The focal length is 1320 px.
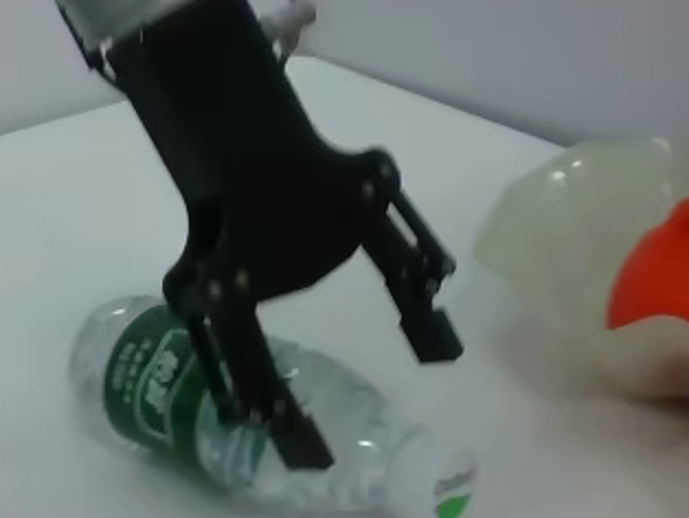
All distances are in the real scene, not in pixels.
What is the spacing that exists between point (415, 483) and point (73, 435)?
0.595ft

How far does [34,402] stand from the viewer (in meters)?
0.597

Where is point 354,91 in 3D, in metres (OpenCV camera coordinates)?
(0.007, -0.121, 0.960)

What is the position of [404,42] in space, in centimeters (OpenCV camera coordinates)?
(4.2, -15.2, 94.2)

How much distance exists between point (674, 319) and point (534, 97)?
1.233ft

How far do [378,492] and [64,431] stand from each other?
0.169 m

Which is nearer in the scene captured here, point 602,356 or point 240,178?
point 240,178

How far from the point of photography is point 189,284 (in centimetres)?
40.2

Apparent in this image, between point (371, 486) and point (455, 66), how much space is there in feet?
1.588

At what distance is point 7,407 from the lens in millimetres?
595

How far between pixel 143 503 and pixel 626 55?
0.403 m

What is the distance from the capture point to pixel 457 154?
32.73 inches

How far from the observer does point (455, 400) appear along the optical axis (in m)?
0.571

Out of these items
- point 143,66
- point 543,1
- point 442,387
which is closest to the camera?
point 143,66

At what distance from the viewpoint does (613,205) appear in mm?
648

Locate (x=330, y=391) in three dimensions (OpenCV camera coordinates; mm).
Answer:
(-5, 49, 486)

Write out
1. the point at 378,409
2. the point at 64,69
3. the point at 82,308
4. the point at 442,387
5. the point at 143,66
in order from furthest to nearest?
the point at 64,69 → the point at 82,308 → the point at 442,387 → the point at 378,409 → the point at 143,66

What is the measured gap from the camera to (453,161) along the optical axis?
82.1 cm

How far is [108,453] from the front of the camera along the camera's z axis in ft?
1.817

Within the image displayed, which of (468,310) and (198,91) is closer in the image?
(198,91)

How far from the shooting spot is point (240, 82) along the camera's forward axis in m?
0.391

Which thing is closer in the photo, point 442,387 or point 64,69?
point 442,387

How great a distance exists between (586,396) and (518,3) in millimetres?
339
